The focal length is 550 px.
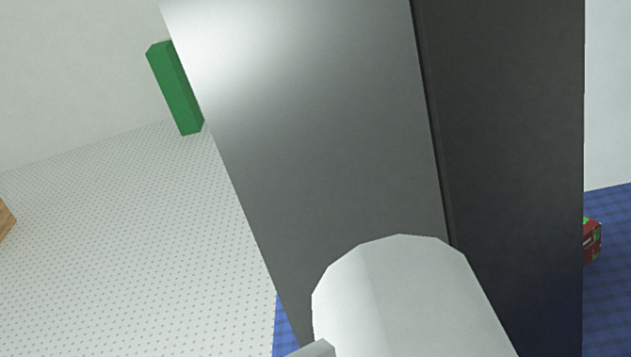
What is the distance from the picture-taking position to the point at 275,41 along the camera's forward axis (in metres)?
0.39

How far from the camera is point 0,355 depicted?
7.130ft

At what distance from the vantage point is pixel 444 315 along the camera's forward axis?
0.801ft

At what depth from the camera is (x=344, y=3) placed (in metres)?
0.32

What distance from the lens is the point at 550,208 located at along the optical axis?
0.50 meters

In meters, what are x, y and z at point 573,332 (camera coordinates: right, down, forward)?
(0.307, 0.184, 0.644)

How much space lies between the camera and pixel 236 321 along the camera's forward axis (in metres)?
1.99

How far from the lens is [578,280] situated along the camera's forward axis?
2.014 ft

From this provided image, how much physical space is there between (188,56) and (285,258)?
0.23 meters

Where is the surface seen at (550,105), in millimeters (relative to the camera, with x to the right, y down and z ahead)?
(195, -60, 448)

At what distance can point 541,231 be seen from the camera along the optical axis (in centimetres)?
49.4

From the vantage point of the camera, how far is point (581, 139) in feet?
1.71

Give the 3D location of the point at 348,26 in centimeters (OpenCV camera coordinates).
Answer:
(2.0, -9.2, 33.1)

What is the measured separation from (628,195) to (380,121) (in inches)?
30.99

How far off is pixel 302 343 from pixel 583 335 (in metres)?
0.39
